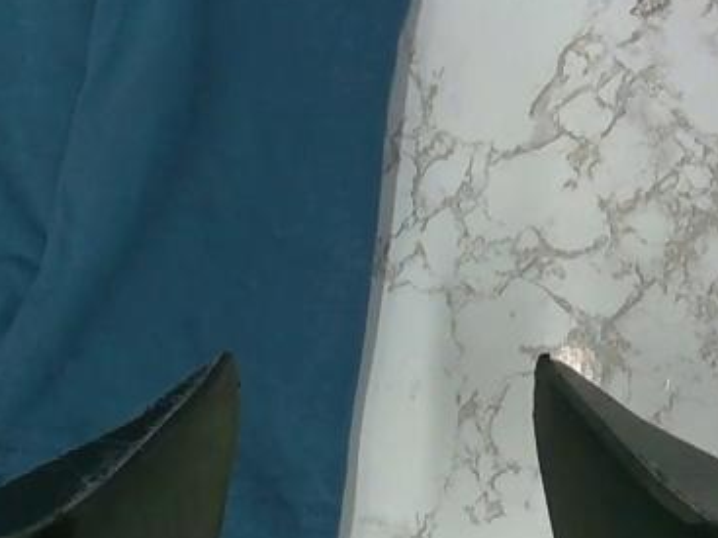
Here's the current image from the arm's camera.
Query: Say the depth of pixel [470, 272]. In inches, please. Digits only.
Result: 9.8
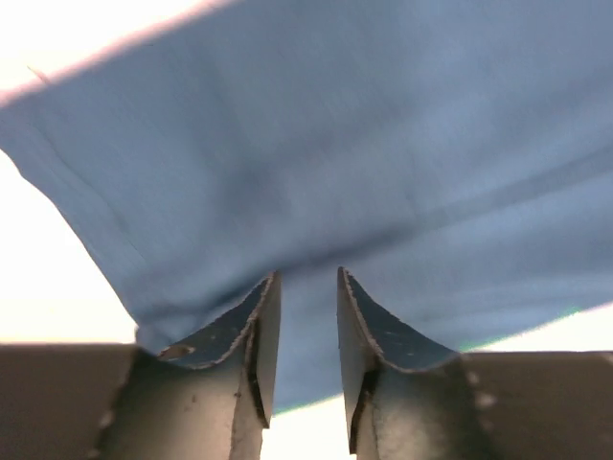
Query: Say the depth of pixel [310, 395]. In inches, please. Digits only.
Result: 9.5
